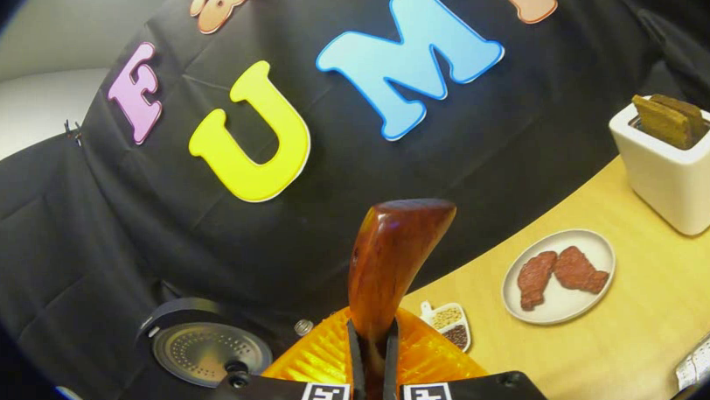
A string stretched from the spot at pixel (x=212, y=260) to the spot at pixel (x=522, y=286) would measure 85.0 cm.
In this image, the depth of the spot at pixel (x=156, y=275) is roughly 83.7 cm.
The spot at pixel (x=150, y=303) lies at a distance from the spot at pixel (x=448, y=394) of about 109.0 cm.
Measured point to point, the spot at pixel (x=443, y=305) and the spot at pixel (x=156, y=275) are 100.0 cm apart.
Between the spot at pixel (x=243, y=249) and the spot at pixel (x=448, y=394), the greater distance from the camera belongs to the spot at pixel (x=243, y=249).
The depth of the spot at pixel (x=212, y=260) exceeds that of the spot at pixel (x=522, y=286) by 38.1 cm.
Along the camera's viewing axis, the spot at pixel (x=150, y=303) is 74.2 cm out.
